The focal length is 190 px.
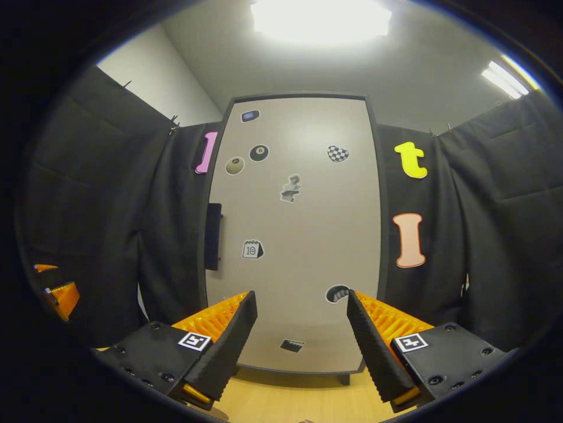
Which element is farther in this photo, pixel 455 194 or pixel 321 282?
pixel 455 194

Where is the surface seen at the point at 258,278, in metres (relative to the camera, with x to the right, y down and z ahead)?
(-0.047, 0.147, 0.345)

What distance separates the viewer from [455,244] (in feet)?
1.956

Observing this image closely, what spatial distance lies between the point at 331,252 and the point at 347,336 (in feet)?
0.702

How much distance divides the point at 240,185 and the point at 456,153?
1.097 meters

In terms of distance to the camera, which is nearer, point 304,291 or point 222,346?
point 222,346

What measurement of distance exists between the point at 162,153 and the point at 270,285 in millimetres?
1348

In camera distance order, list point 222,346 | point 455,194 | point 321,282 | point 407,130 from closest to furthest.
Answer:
point 222,346 → point 321,282 → point 455,194 → point 407,130

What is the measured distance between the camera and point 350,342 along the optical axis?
287 millimetres

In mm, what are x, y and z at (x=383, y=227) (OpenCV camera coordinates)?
(189, 32, 312)

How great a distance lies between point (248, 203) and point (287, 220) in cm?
8.7

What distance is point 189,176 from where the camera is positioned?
3.522 ft

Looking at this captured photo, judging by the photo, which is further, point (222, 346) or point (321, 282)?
point (321, 282)

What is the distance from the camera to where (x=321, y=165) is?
0.361m

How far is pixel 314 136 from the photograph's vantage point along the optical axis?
0.377 m

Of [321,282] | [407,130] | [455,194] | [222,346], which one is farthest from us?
[407,130]

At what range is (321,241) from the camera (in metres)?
0.336

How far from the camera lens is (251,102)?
0.434m

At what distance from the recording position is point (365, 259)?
12.27 inches

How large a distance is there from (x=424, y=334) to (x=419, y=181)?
1058 millimetres

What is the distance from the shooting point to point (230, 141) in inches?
16.26

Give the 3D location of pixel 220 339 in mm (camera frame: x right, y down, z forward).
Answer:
(-35, 75, 75)

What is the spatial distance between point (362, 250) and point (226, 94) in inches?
102.75
